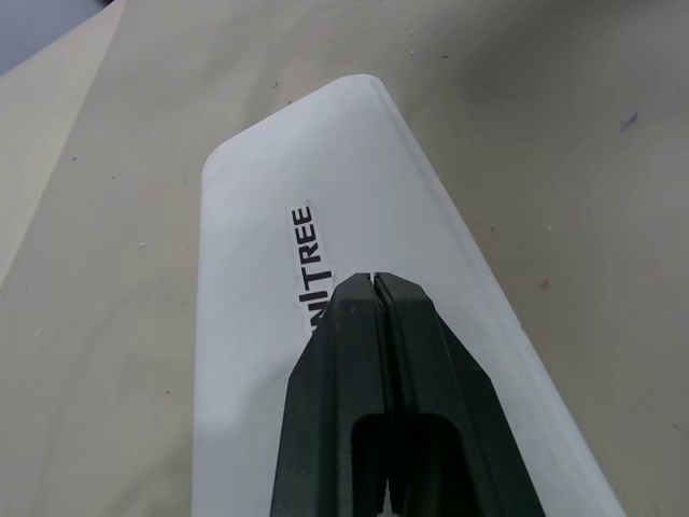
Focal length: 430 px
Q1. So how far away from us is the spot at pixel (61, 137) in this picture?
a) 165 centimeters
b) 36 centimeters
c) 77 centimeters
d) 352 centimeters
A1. b) 36 centimeters

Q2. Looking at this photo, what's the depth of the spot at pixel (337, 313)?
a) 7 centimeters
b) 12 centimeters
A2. a) 7 centimeters

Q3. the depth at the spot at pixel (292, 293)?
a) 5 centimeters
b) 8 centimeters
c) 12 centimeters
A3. c) 12 centimeters

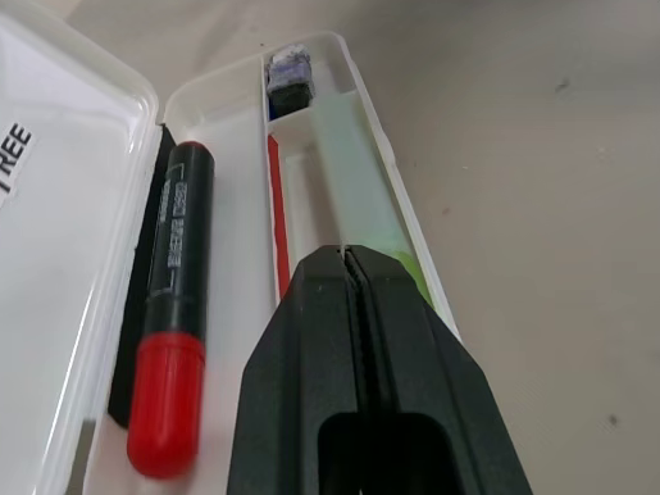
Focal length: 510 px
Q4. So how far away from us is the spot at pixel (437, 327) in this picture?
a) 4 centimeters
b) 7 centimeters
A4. b) 7 centimeters

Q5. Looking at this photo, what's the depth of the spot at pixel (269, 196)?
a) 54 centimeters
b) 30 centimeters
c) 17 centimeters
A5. c) 17 centimeters

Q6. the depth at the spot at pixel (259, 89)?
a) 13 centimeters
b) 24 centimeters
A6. b) 24 centimeters

